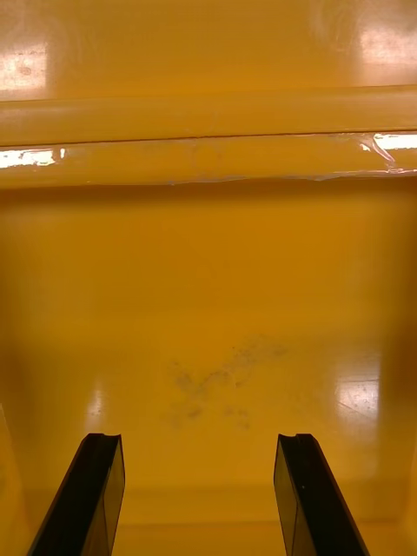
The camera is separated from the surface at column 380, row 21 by 0.172 m.
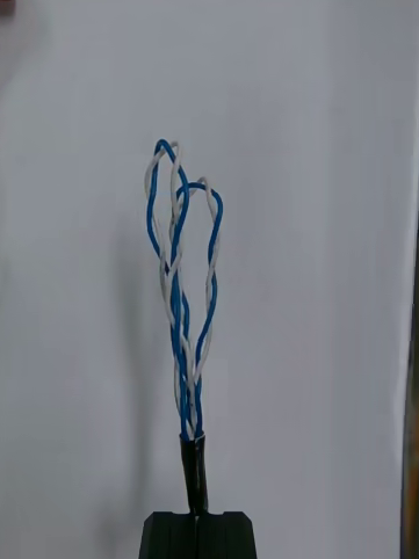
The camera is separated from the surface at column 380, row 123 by 0.140 m.
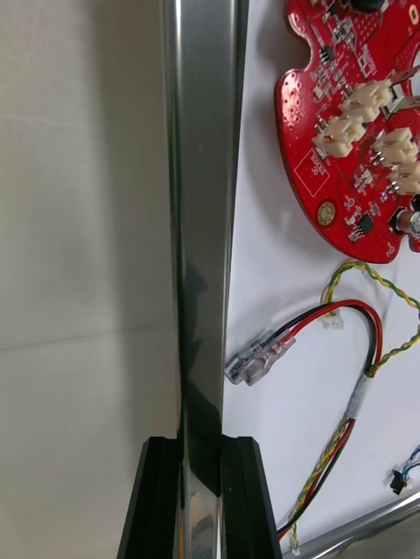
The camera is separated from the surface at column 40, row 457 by 0.159 m.
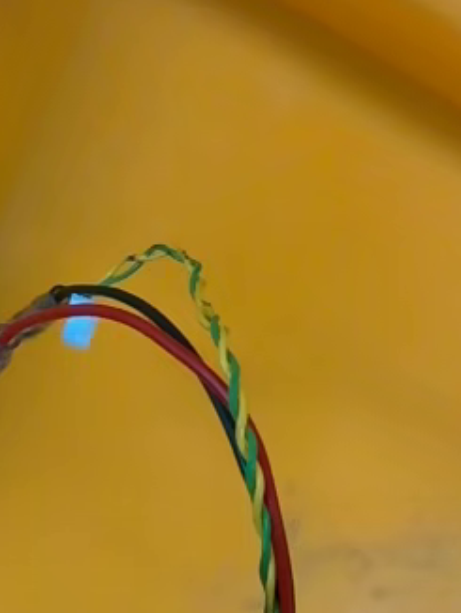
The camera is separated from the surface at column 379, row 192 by 0.195 m.
